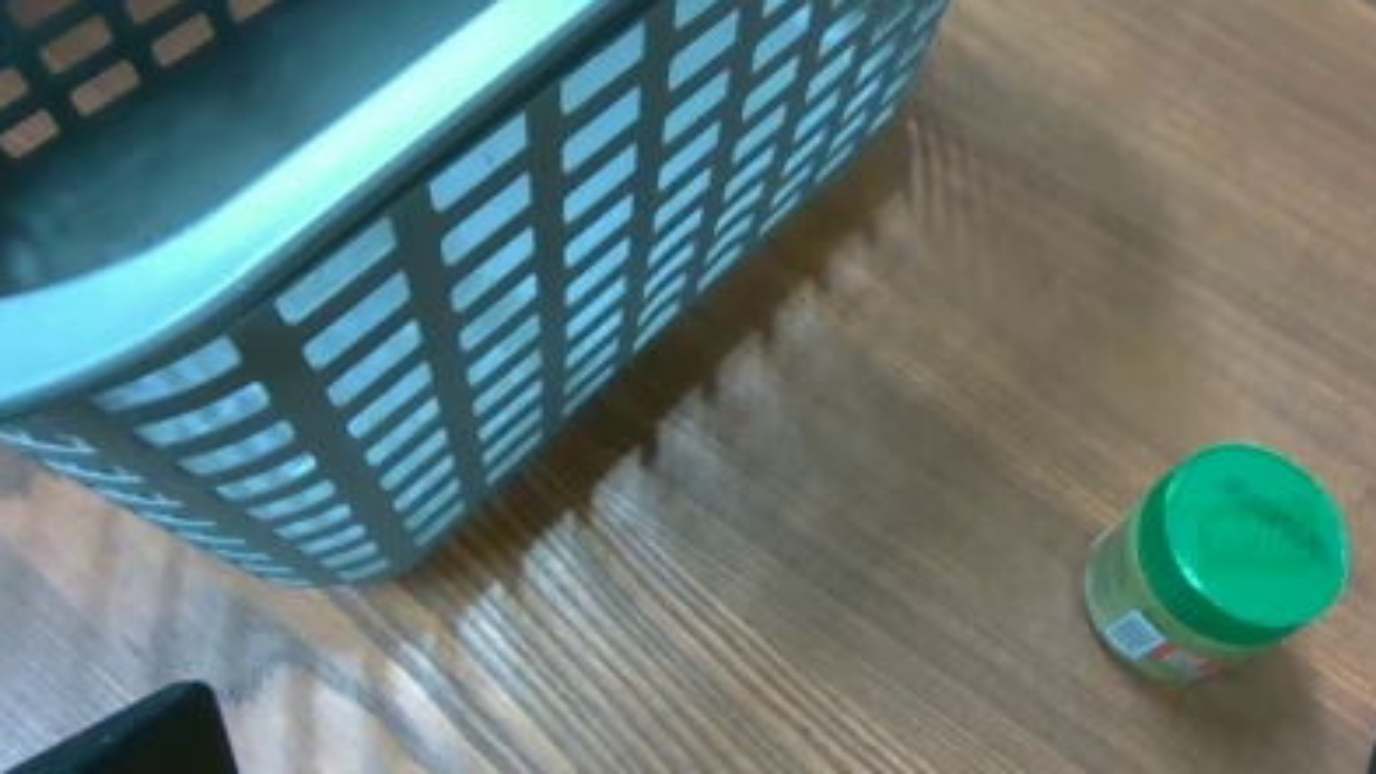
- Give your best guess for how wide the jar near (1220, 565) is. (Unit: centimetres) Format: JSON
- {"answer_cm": 7}
